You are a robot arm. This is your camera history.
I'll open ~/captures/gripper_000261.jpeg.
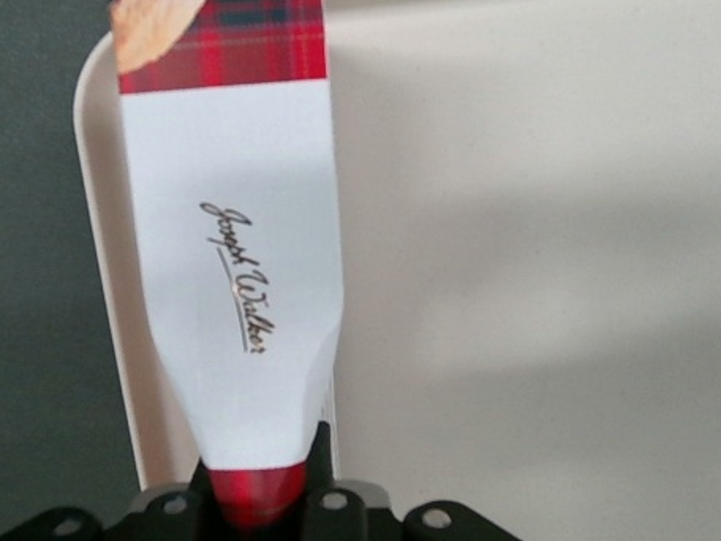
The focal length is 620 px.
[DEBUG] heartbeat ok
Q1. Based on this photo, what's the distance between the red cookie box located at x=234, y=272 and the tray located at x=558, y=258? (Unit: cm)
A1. About 13.7 cm.

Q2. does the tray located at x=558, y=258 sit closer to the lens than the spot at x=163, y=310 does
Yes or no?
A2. No.

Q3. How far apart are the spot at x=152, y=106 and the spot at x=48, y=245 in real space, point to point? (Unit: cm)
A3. About 12.8 cm.

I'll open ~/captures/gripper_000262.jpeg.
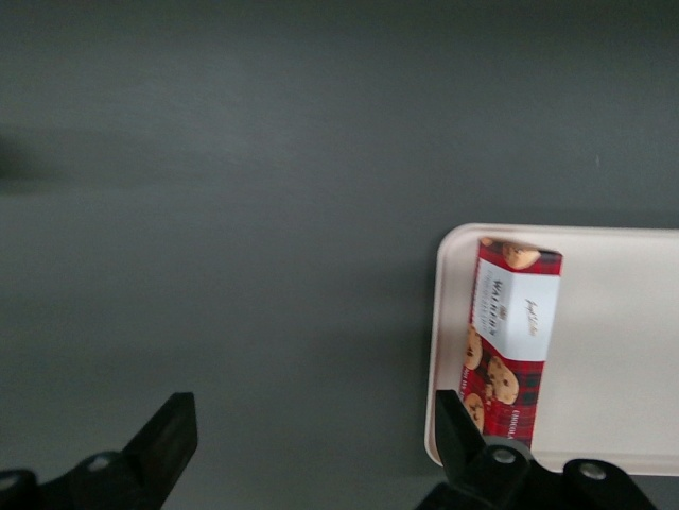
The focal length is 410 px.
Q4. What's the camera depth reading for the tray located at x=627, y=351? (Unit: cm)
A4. About 40.7 cm.

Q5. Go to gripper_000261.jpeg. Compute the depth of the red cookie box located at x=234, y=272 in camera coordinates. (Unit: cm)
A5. About 10.9 cm.

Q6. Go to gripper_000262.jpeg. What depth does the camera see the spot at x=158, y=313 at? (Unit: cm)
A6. About 40.8 cm.

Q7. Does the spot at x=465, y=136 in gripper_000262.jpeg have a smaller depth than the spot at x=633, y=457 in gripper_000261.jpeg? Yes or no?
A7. No.

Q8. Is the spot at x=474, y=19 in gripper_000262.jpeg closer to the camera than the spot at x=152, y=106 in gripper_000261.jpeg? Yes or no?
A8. No.

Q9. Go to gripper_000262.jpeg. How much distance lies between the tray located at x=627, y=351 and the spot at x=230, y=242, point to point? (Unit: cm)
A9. About 40.6 cm.

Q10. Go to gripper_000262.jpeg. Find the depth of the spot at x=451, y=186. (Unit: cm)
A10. About 38.5 cm.

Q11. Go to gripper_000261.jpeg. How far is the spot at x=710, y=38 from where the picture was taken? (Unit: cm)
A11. About 20.2 cm.

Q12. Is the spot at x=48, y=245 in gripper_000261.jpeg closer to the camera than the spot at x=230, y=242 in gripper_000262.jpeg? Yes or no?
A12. Yes.

